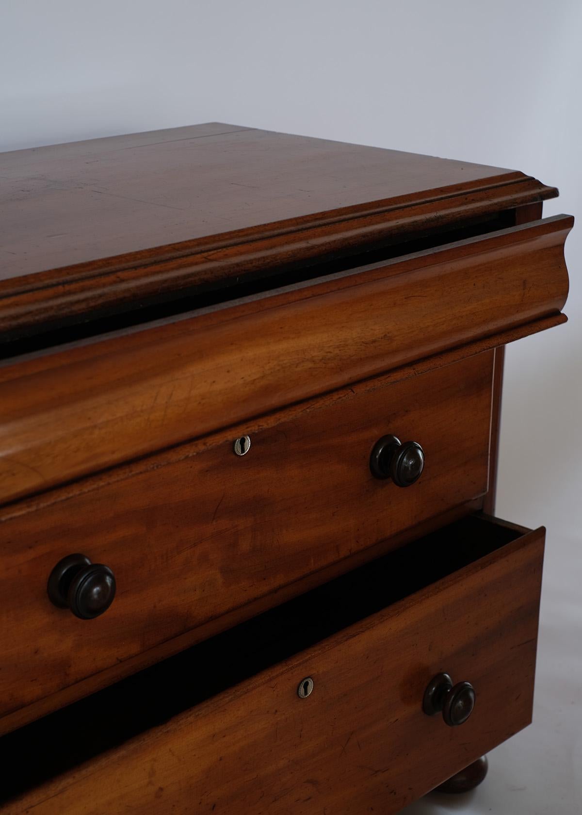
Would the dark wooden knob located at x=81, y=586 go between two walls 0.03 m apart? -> No.
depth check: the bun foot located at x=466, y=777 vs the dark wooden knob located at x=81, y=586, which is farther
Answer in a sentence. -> The bun foot is the more distant one.
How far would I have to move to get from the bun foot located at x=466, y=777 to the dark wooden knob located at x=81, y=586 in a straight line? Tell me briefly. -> Around 0.78 m, point to point.
